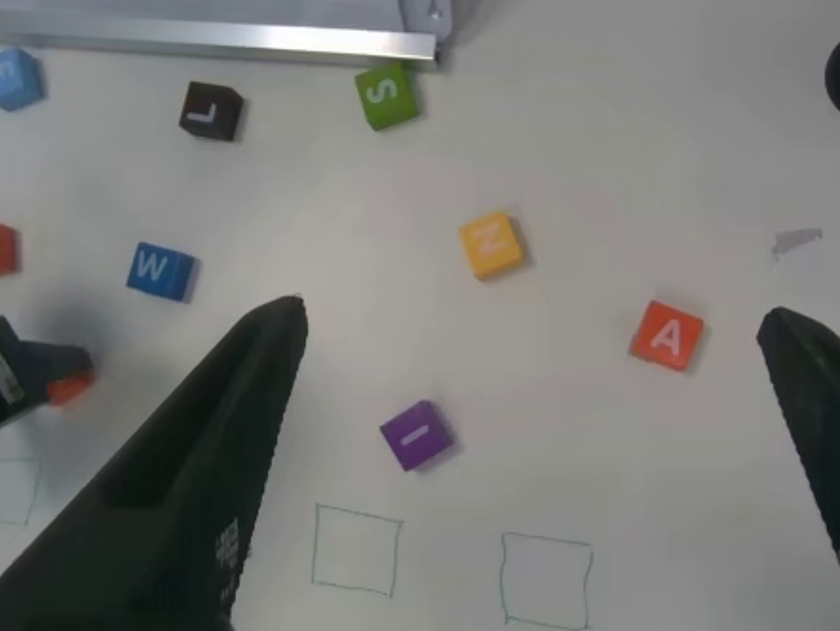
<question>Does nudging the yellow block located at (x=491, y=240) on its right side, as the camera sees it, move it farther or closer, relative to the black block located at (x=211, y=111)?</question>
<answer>closer</answer>
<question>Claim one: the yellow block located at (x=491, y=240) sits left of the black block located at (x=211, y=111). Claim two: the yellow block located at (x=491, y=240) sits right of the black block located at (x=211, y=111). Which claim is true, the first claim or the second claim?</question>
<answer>the second claim</answer>
